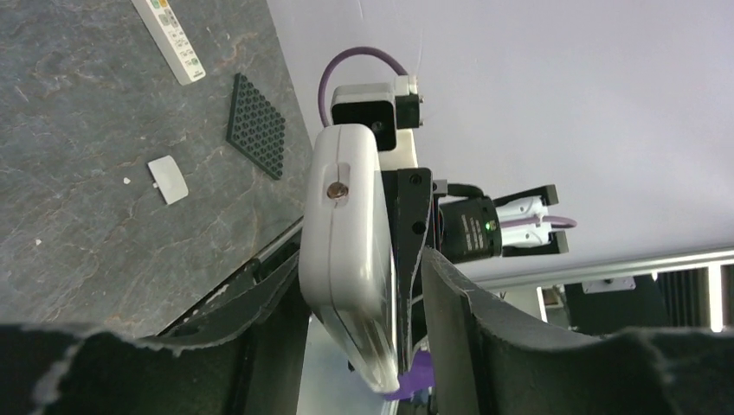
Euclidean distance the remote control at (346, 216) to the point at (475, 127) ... 74.5 centimeters
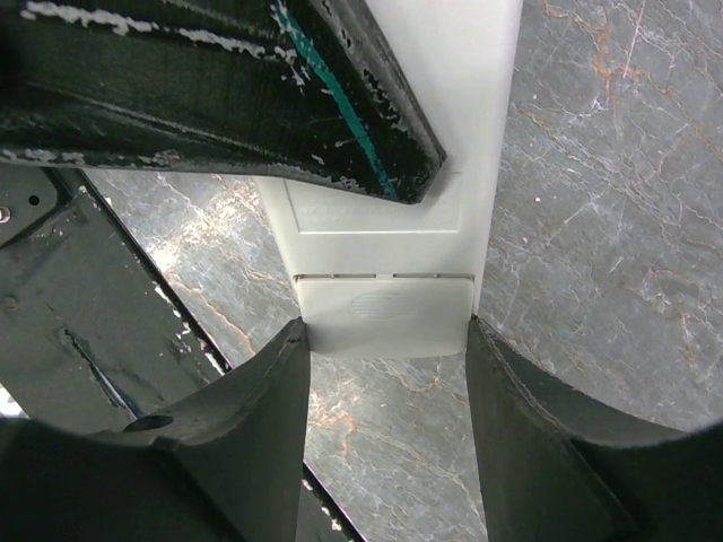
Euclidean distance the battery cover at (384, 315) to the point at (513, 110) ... 21.0 centimeters
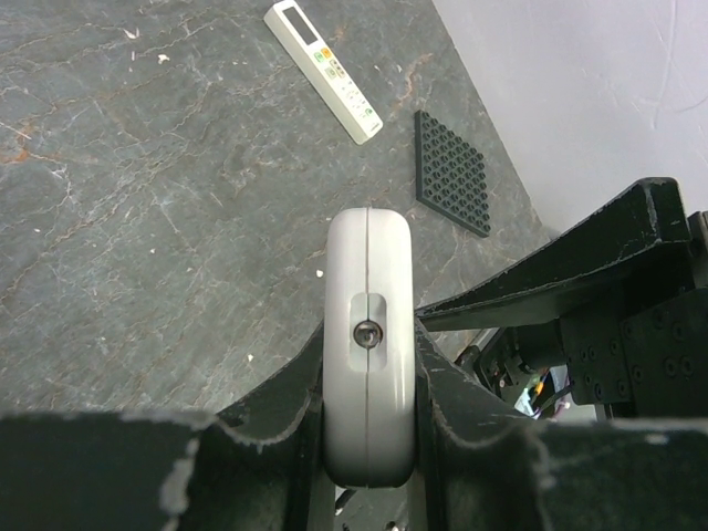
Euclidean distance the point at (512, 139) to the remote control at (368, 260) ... 76.6 centimeters
